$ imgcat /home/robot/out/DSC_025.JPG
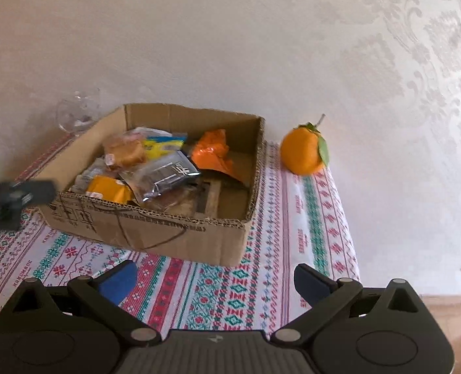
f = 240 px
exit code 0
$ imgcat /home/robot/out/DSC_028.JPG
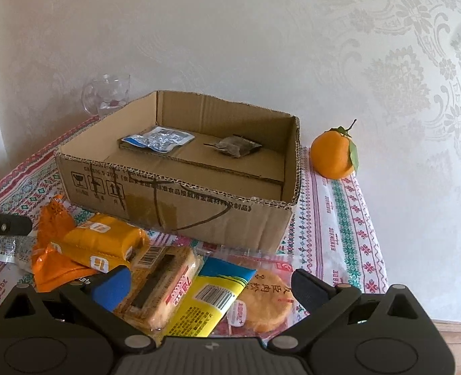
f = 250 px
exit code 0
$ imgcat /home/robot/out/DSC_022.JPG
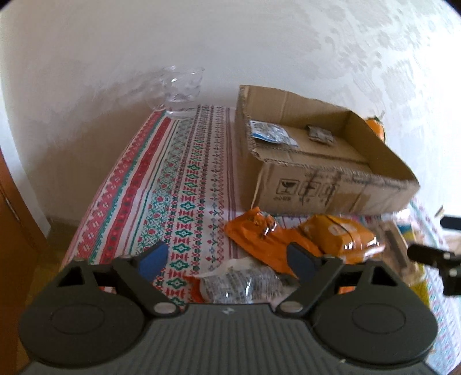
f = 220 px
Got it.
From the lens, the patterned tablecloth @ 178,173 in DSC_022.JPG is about 0.26 metres away.
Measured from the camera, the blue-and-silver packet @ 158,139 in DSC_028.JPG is 0.35 metres away.
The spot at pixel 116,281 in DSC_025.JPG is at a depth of 0.10 metres.
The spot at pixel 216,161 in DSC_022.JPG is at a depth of 0.30 metres.
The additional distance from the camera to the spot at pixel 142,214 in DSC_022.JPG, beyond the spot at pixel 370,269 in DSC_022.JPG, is 0.14 metres.
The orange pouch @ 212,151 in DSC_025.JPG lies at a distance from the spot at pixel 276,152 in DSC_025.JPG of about 0.17 metres.
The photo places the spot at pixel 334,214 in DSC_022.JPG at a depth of 0.24 metres.
